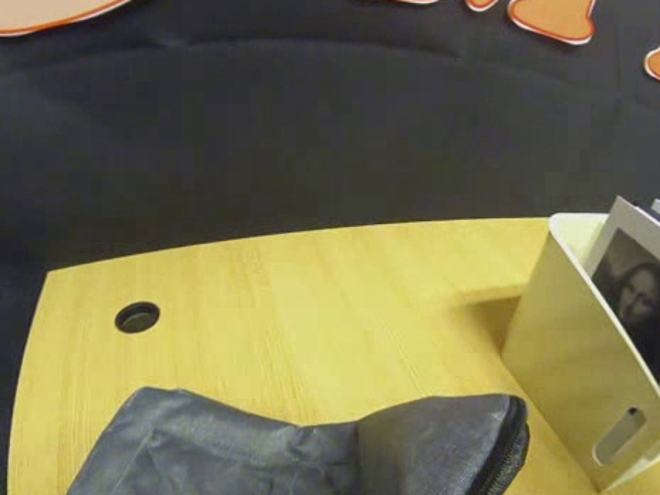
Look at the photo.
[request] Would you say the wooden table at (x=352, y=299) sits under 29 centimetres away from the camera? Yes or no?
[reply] no
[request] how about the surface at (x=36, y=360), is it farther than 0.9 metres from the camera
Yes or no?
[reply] no
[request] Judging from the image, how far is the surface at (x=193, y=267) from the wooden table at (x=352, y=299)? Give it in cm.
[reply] about 22.8 centimetres
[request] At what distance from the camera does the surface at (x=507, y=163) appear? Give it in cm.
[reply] about 70.8 centimetres
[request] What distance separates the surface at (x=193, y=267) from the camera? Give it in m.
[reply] about 0.613 metres
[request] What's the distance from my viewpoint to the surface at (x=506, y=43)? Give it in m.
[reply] about 0.549 metres
